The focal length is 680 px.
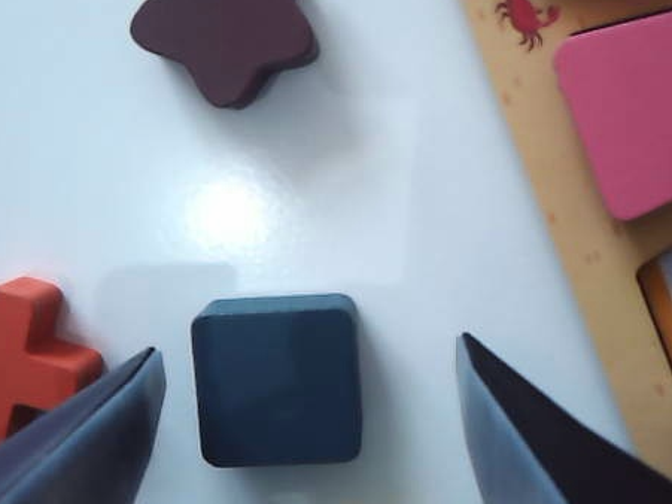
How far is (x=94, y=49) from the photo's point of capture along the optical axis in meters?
0.140

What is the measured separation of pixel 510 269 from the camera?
0.135 metres

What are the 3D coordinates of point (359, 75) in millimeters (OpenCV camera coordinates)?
(5, -35, 132)

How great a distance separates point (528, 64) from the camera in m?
0.122

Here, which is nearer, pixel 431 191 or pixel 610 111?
pixel 610 111

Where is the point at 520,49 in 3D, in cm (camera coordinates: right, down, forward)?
(3.4, -3.7, 12.2)

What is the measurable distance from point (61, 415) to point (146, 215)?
0.049 meters

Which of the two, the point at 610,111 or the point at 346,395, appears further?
the point at 346,395

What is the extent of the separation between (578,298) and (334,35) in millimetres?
70

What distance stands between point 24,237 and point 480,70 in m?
0.102

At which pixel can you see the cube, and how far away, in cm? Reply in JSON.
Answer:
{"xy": [277, 378], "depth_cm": 13.5}

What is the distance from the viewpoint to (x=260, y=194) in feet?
0.461

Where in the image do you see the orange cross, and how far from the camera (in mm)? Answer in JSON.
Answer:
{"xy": [6, 358], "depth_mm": 138}

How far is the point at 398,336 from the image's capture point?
141mm

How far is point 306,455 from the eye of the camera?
0.137m

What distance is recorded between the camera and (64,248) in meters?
0.148

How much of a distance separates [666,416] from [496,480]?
43 mm

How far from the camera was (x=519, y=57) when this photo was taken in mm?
123
